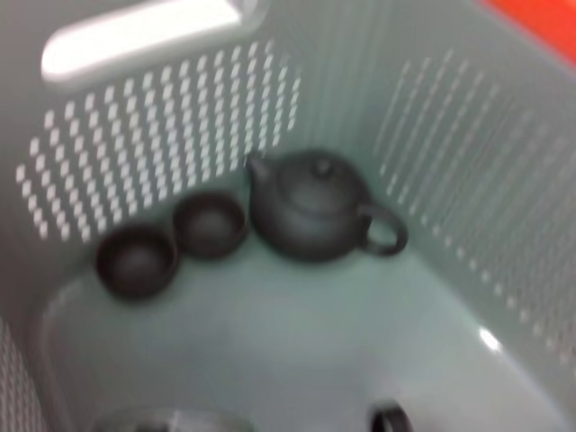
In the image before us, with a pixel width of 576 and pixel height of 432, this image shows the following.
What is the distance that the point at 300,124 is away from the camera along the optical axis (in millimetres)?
362

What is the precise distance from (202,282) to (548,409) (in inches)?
8.63

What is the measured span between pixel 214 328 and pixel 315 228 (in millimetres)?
87

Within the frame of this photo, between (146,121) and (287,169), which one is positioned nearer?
(146,121)

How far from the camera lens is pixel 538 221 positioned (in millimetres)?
283

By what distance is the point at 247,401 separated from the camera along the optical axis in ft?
0.986

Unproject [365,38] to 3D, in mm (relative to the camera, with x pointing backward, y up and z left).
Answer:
(-299, 99, -40)

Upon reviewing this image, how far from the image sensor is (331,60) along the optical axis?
1.044 feet

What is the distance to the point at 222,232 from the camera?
355 millimetres

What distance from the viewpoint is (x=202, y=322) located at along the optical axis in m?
0.333

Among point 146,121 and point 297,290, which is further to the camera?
point 297,290

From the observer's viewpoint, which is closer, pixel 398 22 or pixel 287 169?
pixel 398 22

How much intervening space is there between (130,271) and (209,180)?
0.249 feet

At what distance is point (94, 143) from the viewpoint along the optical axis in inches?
11.06

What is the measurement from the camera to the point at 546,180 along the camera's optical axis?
26.8 centimetres

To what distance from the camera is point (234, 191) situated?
14.78 inches

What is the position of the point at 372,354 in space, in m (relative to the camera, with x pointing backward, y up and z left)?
(-0.327, -0.081, -0.047)

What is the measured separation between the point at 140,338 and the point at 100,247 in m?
0.060

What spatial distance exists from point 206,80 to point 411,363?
0.663ft

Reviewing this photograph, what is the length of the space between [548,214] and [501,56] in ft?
0.270

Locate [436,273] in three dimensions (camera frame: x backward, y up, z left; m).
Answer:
(-0.362, -0.036, -0.095)
